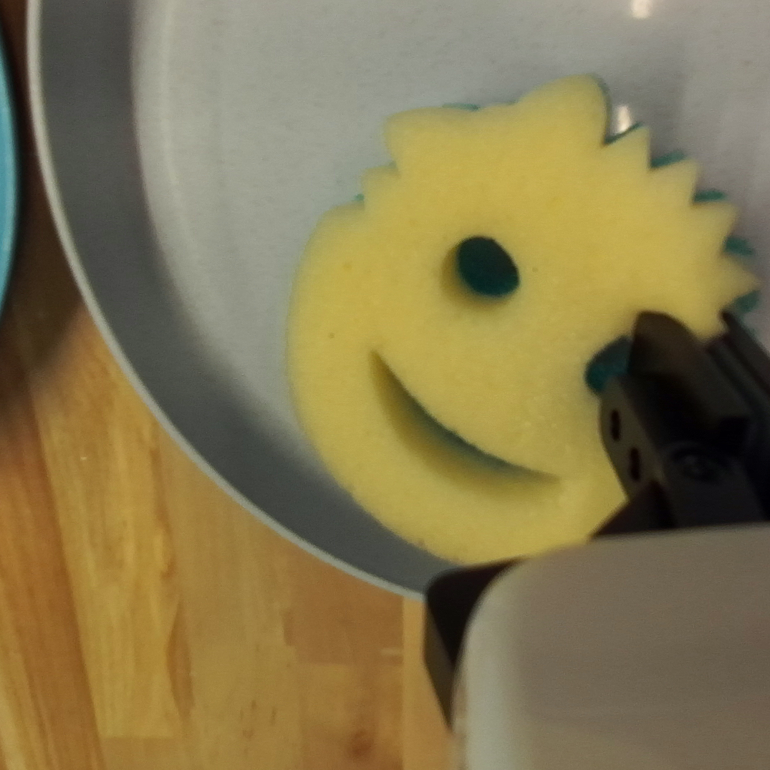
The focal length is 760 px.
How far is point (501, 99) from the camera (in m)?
0.180
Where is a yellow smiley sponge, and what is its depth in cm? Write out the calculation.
Location: (480, 278)
Endpoints: (369, 511), (626, 132)
Size in the image = sqrt((626 - 369)**2 + (511 - 132)**2) = 458 px
Real size ~ 9.6 cm
Depth = focal length * real size / size in the image = 760 * 9.6 / 458 = 15.9 cm
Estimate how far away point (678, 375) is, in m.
0.131
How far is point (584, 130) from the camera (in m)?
0.141
